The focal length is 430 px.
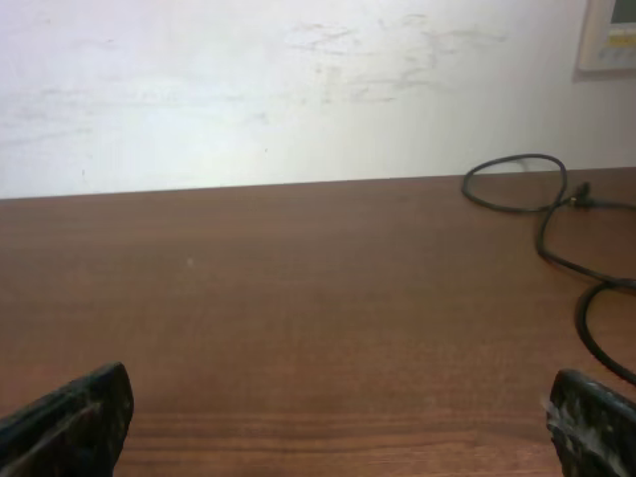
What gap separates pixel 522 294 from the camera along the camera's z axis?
37.7 centimetres

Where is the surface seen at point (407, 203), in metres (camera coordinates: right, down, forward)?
(0.116, -0.045, 0.550)

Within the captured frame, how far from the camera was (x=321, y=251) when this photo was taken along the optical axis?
1.529 ft

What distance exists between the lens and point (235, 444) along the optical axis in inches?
10.83

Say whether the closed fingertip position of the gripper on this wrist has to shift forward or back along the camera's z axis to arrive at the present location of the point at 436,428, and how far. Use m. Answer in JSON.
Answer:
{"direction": "forward", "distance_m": 0.175}

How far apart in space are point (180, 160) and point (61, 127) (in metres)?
0.160

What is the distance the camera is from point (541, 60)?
0.533 metres

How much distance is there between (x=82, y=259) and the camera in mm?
490

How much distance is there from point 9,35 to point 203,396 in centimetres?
52.1

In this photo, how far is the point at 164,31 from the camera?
534 mm

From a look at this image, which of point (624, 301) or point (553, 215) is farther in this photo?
point (553, 215)

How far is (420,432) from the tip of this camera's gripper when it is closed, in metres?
0.205

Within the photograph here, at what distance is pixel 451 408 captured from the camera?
0.282 meters

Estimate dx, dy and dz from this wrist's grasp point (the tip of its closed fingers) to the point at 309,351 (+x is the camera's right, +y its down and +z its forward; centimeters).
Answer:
(-1.2, 5.4, 24.5)

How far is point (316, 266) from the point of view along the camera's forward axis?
0.441 m

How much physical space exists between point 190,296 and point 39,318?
0.134 meters

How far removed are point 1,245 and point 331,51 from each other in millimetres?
462

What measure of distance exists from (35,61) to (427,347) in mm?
584

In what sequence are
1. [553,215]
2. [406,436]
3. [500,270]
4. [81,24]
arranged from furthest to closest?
[81,24]
[553,215]
[500,270]
[406,436]

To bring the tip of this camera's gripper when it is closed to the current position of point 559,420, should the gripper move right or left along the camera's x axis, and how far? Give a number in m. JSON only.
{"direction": "right", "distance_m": 0.046}

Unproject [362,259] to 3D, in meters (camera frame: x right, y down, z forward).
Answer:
(0.047, 0.021, 0.447)

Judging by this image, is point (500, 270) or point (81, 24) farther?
point (81, 24)

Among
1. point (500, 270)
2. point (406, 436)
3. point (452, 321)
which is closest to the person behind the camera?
point (406, 436)

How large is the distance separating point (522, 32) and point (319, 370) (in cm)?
47.9

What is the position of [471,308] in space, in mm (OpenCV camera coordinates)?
(133, 61, 367)

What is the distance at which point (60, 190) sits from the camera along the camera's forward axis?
64.6 centimetres

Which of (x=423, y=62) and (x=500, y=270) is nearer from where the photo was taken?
(x=500, y=270)
